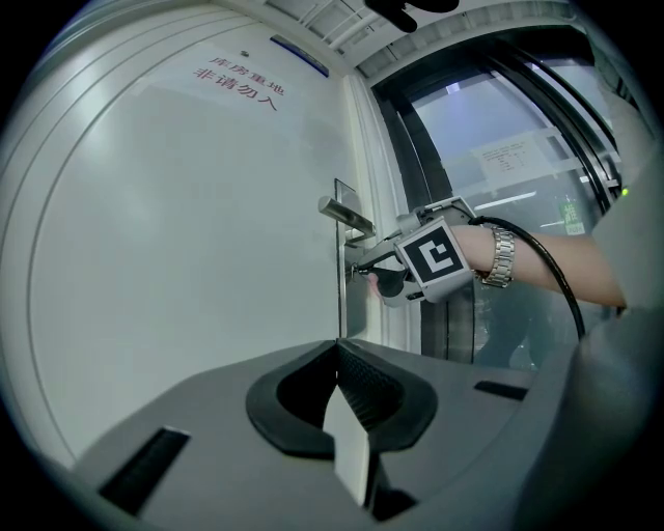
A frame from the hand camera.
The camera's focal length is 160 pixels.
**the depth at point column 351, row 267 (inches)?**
11.7 in.

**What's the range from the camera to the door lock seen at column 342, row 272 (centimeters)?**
28.5 cm.

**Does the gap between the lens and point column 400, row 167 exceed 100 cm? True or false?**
False.

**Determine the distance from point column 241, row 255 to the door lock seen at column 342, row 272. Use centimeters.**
17.2 cm.

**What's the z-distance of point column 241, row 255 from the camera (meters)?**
0.173 m.

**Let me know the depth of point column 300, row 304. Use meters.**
0.221 m.

